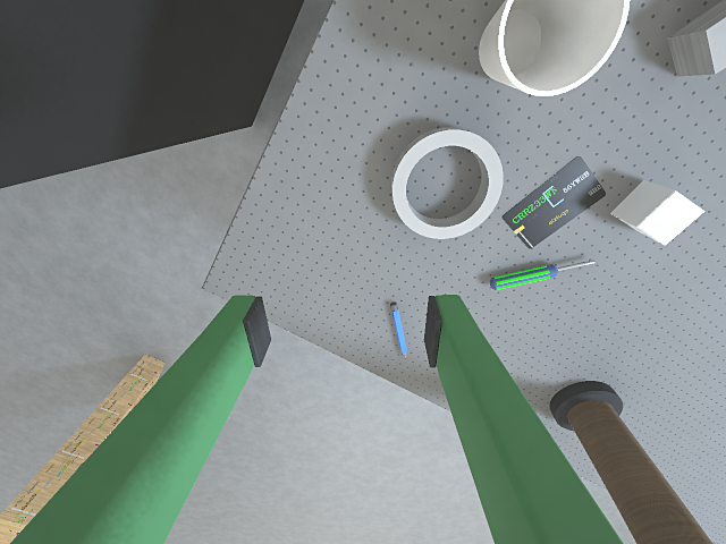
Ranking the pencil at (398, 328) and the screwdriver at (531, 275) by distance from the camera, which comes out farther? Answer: the pencil
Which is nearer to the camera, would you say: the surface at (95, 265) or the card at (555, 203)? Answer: the card at (555, 203)
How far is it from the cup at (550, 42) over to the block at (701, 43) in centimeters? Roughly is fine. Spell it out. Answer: ten centimetres
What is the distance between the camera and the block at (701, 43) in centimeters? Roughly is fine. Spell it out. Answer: twenty-three centimetres
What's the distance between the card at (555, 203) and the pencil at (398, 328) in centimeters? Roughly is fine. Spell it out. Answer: twenty-two centimetres
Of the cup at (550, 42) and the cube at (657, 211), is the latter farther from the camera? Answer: yes
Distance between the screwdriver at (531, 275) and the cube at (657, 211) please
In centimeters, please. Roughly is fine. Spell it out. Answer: twelve centimetres
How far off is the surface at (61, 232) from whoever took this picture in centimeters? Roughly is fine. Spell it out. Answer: one hundred twenty-seven centimetres
